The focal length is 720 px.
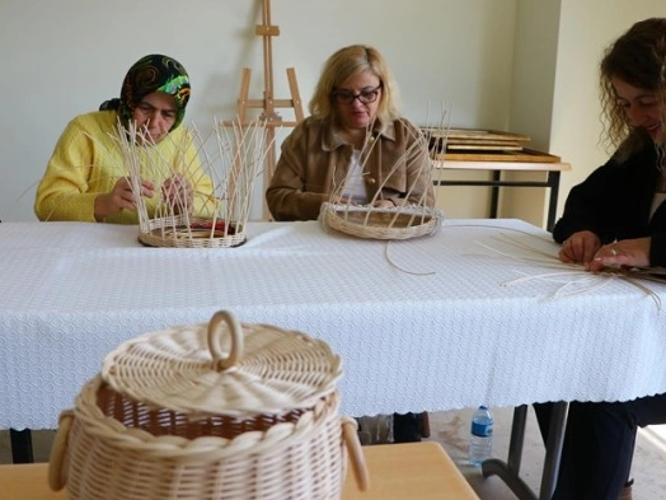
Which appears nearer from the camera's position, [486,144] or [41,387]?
[41,387]

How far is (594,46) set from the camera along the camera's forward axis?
11.6ft

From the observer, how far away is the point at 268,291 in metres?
1.35

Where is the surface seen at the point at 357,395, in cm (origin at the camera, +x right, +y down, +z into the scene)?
(5, 27, 132)

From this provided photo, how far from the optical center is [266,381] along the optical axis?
0.72 metres

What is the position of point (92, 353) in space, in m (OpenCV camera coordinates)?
(-0.41, 0.17, 1.21)

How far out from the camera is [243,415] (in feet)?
2.19

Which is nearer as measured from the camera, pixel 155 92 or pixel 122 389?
pixel 122 389

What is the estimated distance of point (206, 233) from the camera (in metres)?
1.75

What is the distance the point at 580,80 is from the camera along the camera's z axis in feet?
11.8

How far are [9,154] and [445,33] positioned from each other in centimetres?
234

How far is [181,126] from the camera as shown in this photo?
2.32 metres

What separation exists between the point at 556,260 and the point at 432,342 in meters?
0.50

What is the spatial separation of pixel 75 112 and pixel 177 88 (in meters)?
1.69

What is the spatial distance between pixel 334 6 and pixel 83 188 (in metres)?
2.01

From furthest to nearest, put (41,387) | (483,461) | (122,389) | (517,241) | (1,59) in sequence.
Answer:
1. (1,59)
2. (483,461)
3. (517,241)
4. (41,387)
5. (122,389)

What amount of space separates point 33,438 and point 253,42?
2.21 m

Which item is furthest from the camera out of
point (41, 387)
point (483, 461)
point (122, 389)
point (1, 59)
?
point (1, 59)

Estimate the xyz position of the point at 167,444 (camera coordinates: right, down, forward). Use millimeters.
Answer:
(-148, 174, 641)

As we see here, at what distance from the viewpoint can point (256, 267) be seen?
1522 mm

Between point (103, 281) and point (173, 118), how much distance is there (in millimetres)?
954

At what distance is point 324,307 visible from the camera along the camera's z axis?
1.28 meters

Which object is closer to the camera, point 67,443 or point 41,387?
point 67,443
